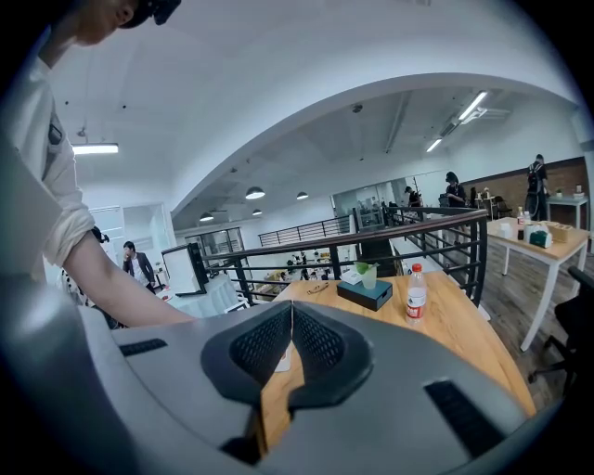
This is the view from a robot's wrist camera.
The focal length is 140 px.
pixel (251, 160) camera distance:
4.3 m.
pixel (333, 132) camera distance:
3.6 m.
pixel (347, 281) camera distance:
0.7 m.
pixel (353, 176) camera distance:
5.8 m.
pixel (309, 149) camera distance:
4.4 m.
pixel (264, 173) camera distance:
5.5 m.
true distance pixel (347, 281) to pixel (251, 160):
4.8 m.
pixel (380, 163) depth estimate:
5.2 m.
